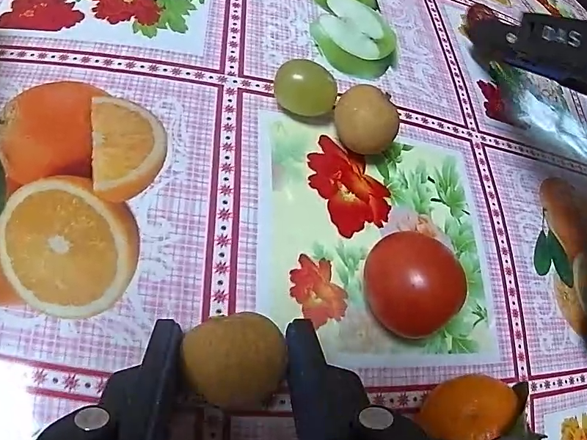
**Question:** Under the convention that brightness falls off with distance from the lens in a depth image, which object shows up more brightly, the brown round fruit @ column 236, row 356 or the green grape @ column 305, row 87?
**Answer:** the brown round fruit

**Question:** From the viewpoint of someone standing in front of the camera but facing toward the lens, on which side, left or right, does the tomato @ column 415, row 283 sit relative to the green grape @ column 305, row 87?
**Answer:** left

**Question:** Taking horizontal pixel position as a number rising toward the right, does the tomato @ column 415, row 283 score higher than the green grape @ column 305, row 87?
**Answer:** yes

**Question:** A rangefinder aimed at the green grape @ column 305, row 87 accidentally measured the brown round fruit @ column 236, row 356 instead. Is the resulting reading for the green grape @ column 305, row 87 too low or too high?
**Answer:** too low

